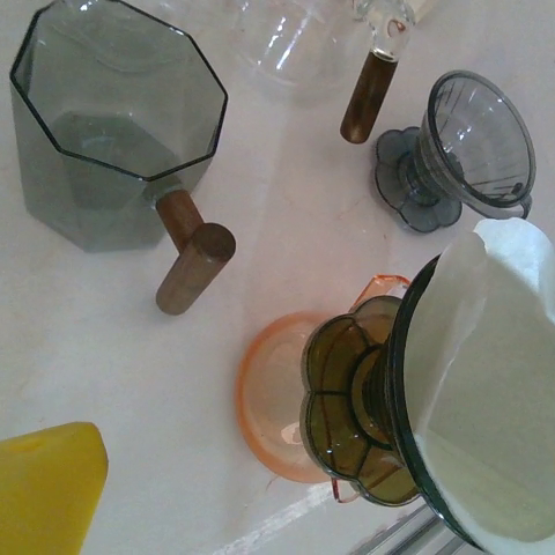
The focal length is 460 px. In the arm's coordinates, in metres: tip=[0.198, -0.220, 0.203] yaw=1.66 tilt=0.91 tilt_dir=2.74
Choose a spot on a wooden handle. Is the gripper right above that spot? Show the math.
Wooden handle: pixel (376, 75)
Going straight down, the gripper lands at: (158, 436)
Offset right in the image ≈ 0.098 m
Offset up in the image ≈ 0.218 m
Image right, in the arm's axes = (cos(yaw), sin(yaw)) = (cos(1.66), sin(1.66)) = (-0.089, 0.996)
Image up, in the arm's axes = (-sin(yaw), cos(yaw)) = (-0.996, -0.089)
Move = offset right * image right + offset up * image up = 0.098 * (-0.089, 0.996) + 0.218 * (-0.996, -0.089) = (-0.226, 0.078) m
New position = tip + move = (0.198, -0.220) + (-0.226, 0.078) = (-0.028, -0.142) m
Distance to move = sqrt((-0.226)^2 + 0.078^2) = 0.239 m
Lined up (within 0.02 m)? 0.239 >= 0.02, so no
